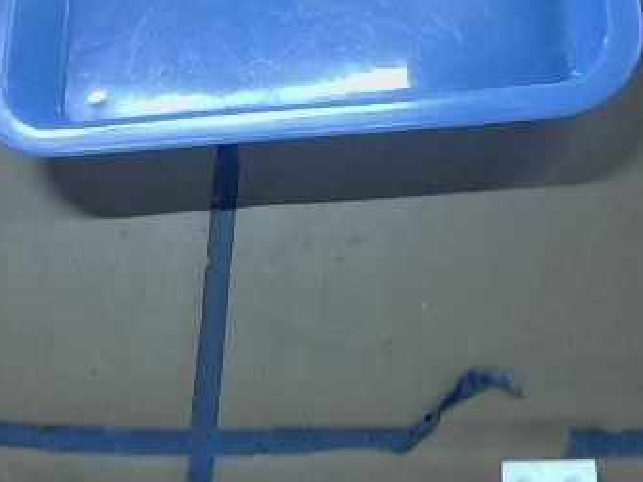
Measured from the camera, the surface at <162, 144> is 34.7 cm away.
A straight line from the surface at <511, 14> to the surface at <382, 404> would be 17.1 cm long.
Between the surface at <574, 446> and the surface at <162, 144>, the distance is 19.0 cm.
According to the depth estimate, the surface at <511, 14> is 37.1 cm from the camera.
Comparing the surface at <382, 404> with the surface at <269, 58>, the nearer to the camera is the surface at <382, 404>.
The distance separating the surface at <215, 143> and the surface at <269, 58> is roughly 6.0 cm.
